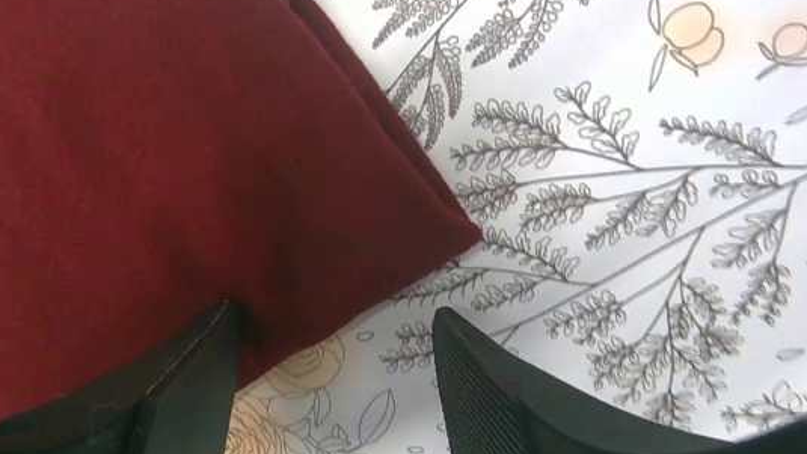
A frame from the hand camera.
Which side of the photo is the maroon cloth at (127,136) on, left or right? left
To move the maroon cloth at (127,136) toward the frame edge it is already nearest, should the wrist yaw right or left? right
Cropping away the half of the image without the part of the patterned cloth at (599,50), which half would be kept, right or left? right
